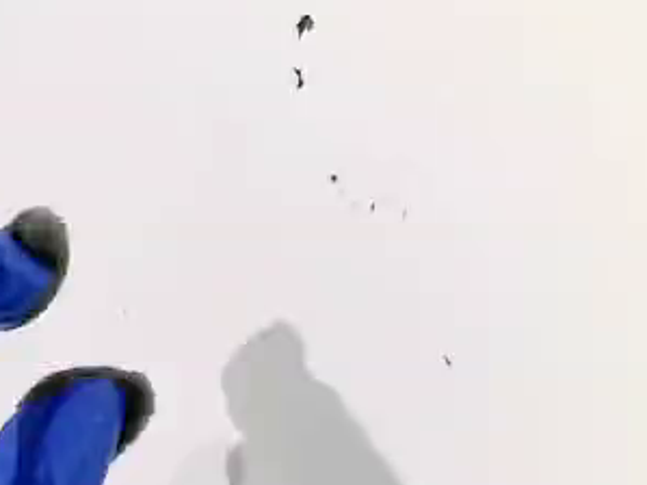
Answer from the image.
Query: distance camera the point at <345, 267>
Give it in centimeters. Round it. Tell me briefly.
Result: Close to 14 cm.
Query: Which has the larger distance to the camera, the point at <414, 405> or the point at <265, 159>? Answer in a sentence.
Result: The point at <265, 159> is further.
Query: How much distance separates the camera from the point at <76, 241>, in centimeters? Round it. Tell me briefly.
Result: Maybe 21 cm.
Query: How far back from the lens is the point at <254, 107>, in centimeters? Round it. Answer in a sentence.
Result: That's 16 cm.
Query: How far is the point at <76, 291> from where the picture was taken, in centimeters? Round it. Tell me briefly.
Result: 20 cm, roughly.
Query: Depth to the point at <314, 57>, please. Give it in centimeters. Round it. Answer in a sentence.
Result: Its depth is about 15 cm.
